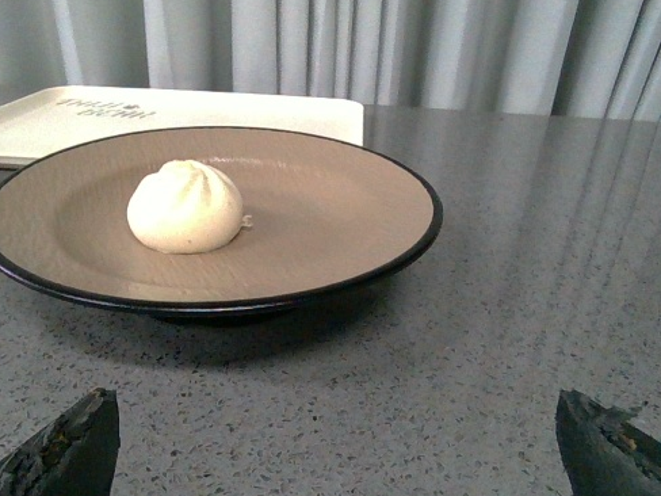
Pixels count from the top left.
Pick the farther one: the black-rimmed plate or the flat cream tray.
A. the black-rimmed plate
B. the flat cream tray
B. the flat cream tray
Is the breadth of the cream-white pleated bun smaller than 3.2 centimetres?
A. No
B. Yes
A. No
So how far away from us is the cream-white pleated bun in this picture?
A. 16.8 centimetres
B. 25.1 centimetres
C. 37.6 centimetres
B. 25.1 centimetres
